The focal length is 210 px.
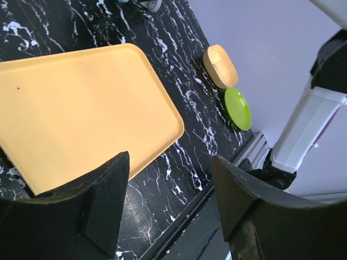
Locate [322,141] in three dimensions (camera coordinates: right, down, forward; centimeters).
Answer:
(49.6, 3.3, 70.3)

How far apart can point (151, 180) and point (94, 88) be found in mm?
184

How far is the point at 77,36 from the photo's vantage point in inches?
14.31

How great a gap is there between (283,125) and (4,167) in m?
0.787

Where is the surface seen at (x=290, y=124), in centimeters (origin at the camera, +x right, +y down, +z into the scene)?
(22.2, -1.4, 40.0)

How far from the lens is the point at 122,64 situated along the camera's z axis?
0.412 meters

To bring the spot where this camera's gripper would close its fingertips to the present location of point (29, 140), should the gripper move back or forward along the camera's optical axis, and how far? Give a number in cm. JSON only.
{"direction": "forward", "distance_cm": 11.3}

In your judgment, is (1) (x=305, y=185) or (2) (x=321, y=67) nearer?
(2) (x=321, y=67)

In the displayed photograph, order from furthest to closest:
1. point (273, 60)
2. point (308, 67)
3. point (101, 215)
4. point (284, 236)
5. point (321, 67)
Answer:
point (273, 60)
point (308, 67)
point (321, 67)
point (101, 215)
point (284, 236)

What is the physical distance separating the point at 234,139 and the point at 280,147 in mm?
211

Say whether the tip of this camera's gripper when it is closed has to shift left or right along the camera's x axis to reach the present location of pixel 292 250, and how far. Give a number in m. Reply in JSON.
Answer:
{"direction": "right", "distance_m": 0.034}

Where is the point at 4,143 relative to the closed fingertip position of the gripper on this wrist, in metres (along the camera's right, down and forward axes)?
(-0.195, -0.006, 0.093)

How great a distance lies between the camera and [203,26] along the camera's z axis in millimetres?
750

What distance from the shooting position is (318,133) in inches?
14.87

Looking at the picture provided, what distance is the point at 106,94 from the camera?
363 mm

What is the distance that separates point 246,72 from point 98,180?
0.768 meters

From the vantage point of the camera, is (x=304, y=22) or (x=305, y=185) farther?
(x=305, y=185)

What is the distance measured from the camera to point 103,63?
0.381 metres

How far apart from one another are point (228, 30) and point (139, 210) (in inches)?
26.71

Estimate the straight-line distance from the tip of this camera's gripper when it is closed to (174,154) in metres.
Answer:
0.291

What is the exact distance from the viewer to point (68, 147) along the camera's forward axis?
29.2cm

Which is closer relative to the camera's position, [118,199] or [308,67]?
[118,199]

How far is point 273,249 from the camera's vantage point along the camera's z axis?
6.6 centimetres

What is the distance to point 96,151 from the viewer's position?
319mm

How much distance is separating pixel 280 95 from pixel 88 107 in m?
0.645

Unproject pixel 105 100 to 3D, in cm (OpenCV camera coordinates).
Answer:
(-11.7, -5.5, 36.0)

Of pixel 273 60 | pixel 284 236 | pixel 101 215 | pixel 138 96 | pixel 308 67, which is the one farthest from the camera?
pixel 273 60
